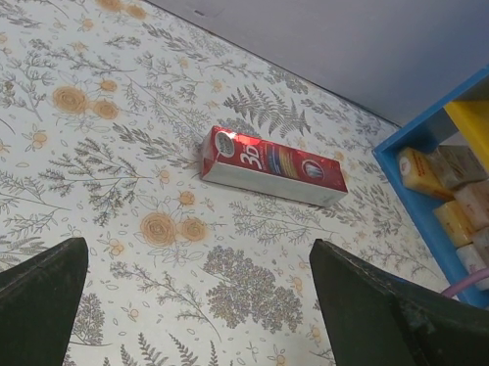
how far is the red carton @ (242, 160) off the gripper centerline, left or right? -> 0.05 metres right
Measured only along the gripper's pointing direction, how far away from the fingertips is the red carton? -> 0.25 metres
